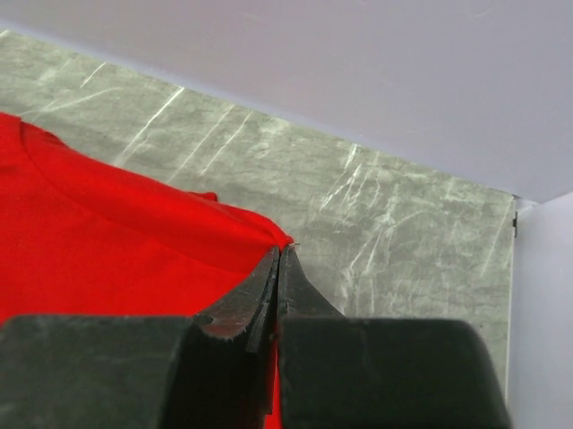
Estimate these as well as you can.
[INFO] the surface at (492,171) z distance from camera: 0.32 meters.
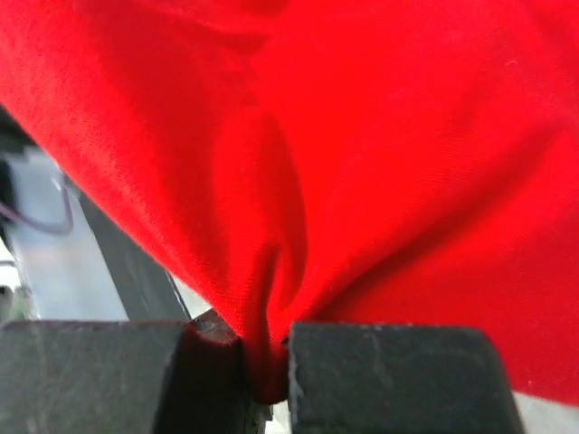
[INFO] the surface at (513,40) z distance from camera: 0.16 meters.
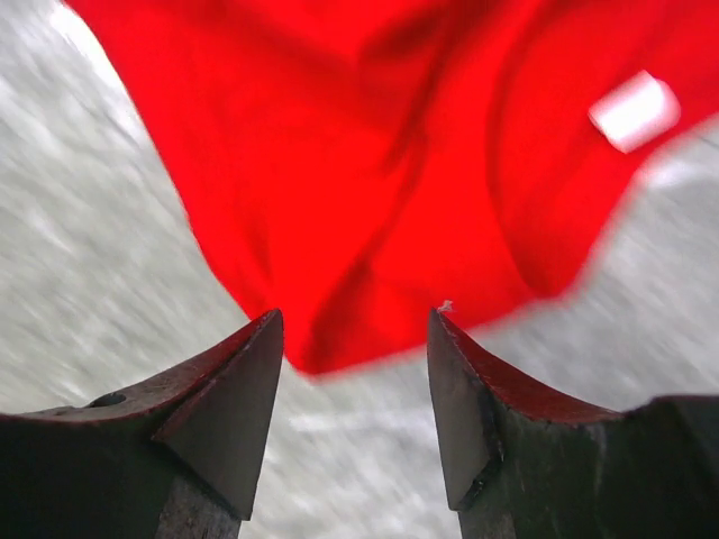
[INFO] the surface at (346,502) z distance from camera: 0.26 meters.
